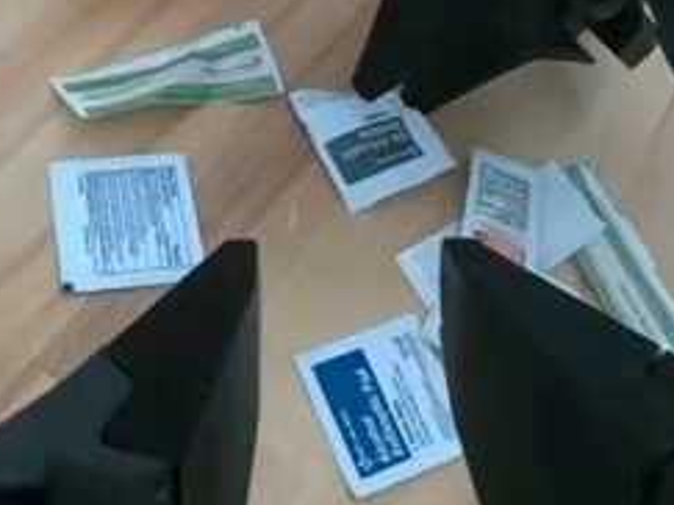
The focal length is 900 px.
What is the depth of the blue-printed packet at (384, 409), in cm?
29.0
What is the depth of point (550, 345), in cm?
7.6
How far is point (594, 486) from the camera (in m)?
0.07
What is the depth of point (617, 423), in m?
0.06
